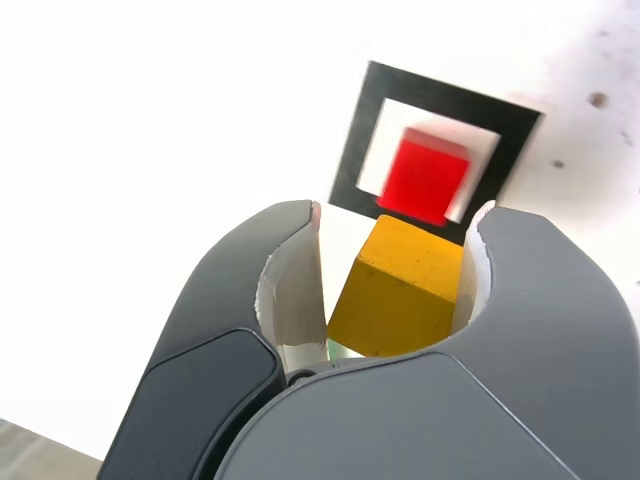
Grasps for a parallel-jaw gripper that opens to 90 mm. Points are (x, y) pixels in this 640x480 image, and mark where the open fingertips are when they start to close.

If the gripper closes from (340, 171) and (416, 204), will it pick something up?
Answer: No

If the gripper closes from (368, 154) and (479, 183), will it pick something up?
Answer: Yes

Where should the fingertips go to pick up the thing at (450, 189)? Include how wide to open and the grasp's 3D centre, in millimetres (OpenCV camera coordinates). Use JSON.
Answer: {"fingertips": [[375, 153], [470, 185]], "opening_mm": 62, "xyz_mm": [66, -44, 243]}

